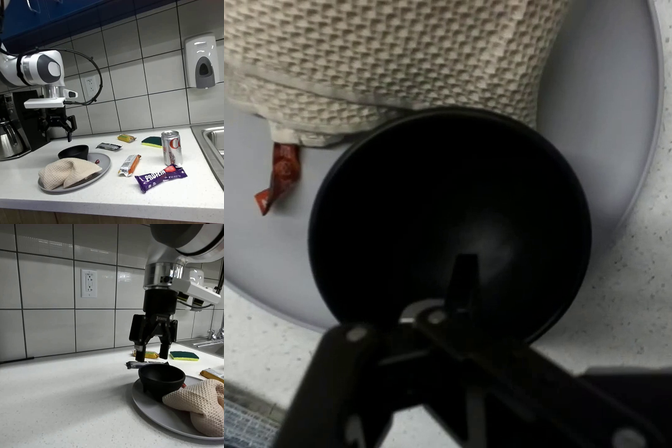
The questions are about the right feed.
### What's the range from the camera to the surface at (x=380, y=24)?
Approx. 18.7 cm

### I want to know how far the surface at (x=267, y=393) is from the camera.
Approx. 29.5 cm

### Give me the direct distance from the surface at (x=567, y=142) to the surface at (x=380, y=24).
Approx. 11.6 cm

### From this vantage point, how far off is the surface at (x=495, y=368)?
Approx. 8.9 cm

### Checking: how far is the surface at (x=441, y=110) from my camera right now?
Approx. 19.2 cm

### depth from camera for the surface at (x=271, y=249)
Approx. 26.2 cm

